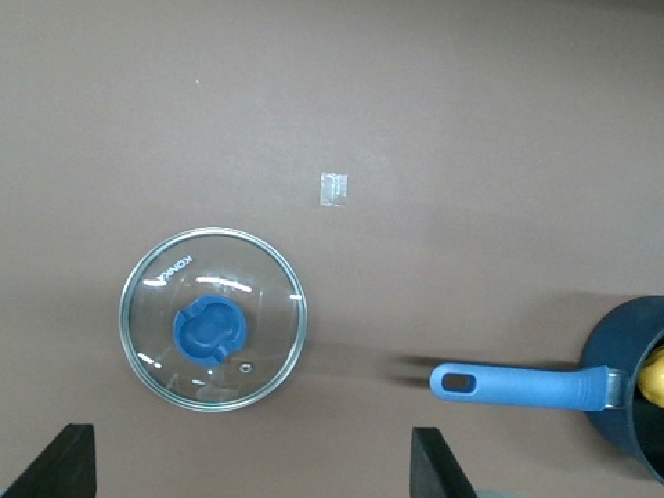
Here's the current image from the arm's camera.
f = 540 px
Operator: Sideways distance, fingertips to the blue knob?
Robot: 0.057 m to the left
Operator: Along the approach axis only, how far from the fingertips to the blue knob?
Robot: Approx. 0.283 m
